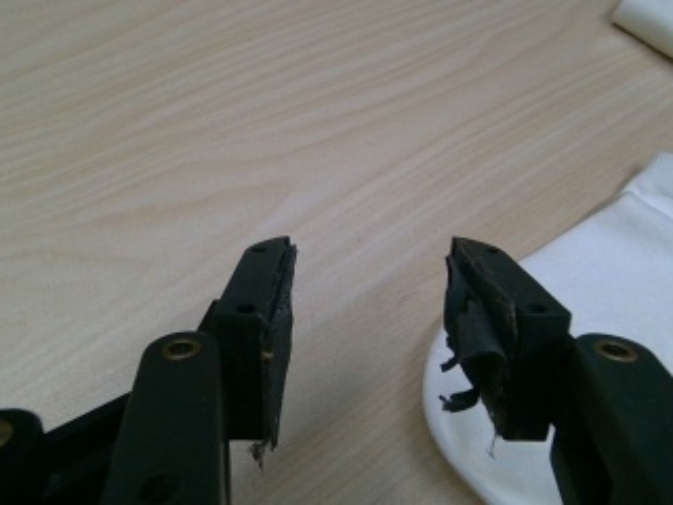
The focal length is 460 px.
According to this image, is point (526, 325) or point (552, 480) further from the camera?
point (552, 480)

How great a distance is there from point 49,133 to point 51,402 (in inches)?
4.04

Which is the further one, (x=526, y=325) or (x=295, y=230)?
(x=295, y=230)

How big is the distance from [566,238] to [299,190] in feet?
0.323

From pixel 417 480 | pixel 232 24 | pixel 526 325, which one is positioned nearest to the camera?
pixel 526 325

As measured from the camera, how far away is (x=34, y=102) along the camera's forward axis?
6.97 inches

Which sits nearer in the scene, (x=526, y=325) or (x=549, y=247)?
(x=526, y=325)

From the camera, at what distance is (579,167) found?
0.630ft

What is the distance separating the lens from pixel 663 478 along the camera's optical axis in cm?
4.9

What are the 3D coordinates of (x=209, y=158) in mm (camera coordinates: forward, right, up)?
(172, -48, 35)

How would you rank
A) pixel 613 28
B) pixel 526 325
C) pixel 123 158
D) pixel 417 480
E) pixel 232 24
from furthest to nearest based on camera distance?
1. pixel 613 28
2. pixel 232 24
3. pixel 123 158
4. pixel 417 480
5. pixel 526 325

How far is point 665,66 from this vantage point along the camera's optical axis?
0.781ft

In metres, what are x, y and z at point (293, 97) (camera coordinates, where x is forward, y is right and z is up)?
(0.194, -0.018, 0.066)

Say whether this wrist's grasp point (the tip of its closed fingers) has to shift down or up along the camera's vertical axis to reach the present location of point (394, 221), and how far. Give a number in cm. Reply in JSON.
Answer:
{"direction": "up", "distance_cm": 1.9}

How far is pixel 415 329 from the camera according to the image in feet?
0.478

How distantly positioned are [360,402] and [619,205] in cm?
12.3

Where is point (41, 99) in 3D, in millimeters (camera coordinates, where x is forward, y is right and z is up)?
(178, -117, 60)

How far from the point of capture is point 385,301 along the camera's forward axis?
15.0 cm

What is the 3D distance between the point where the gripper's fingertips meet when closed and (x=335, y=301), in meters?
0.036

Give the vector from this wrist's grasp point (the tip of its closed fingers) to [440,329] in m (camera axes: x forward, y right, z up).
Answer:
(0.032, 0.025, -0.017)

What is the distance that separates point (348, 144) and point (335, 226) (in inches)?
1.59

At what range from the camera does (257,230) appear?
158 millimetres

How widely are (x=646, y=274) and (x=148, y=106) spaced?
201 millimetres

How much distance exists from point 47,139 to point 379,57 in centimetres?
14.5

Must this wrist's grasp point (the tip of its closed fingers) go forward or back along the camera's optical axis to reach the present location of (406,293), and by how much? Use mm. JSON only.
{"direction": "forward", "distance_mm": 38}

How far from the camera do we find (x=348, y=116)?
0.192 metres

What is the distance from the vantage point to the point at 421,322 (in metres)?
0.147
